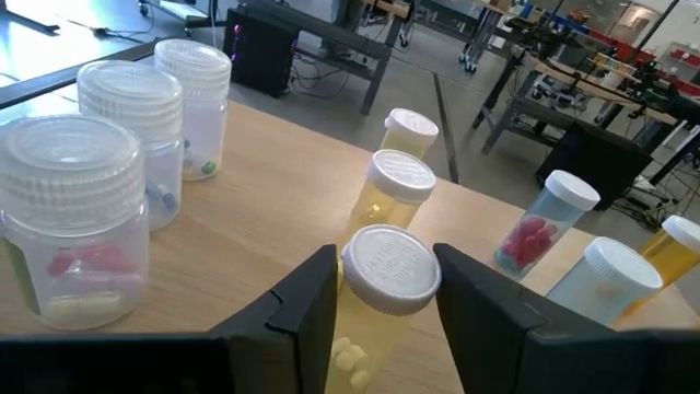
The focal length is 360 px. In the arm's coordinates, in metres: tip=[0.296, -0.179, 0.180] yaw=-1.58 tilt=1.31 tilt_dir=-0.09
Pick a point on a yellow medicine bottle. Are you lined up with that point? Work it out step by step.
Yellow medicine bottle: at (391, 268)
Spot straight below the gripper: (391, 257)
Error right in the image ≈ -0.005 m
Error up in the image ≈ -0.015 m
Image right, in the arm's axes = (cos(yaw), sin(yaw)) = (cos(-1.58), sin(-1.58)) = (-0.009, -1.000)
Image up, in the arm's axes = (-sin(yaw), cos(yaw)) = (1.000, -0.009)
Move = error right * image right + error up * image up = -0.005 * (-0.009, -1.000) + (-0.015) * (1.000, -0.009) = (-0.015, 0.005) m
Goal = tip + move = (0.296, -0.179) + (-0.015, 0.005) = (0.281, -0.174) m
Length of the move = sqrt((-0.015)^2 + 0.005^2) = 0.016 m
Lined up (within 0.02 m)? 0.016 < 0.02, so yes
